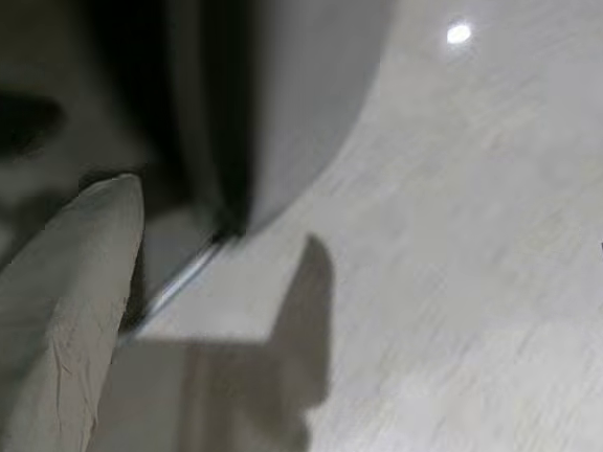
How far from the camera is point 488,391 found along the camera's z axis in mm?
269

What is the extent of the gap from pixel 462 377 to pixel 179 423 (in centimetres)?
11.3

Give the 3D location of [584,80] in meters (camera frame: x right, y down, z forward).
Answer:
(0.136, -0.070, 0.322)

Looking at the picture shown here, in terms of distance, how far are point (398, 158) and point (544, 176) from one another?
0.067 meters

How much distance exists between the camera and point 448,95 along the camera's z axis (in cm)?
30.9

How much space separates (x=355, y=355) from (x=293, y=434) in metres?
0.039

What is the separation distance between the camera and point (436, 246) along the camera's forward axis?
0.286 metres

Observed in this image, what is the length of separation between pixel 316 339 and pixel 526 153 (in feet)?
0.420

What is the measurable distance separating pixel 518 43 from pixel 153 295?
0.206 metres

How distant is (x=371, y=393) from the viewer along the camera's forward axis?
265 millimetres

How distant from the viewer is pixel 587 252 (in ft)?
0.957

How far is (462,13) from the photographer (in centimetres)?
32.3

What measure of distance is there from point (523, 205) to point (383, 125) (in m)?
0.071

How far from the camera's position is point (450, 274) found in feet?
0.927

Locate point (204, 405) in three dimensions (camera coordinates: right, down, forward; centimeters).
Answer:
(-3.7, 6.9, 25.8)

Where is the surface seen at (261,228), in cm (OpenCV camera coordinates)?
(-1.6, 0.1, 28.1)

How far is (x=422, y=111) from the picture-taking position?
0.305 m

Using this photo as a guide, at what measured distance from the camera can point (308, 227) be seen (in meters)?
0.284
